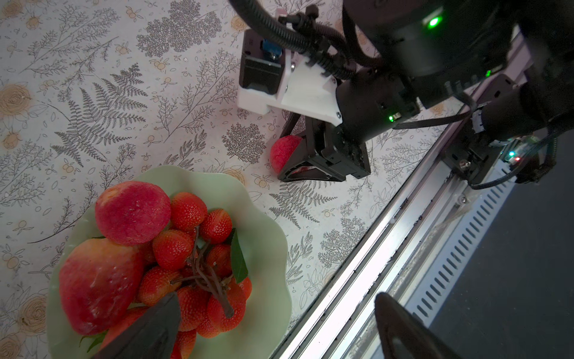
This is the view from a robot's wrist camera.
<question>Between the round fruit near (132, 206) and the red strawberry near (216, 227), which is at greater depth?</question>
<answer>the red strawberry</answer>
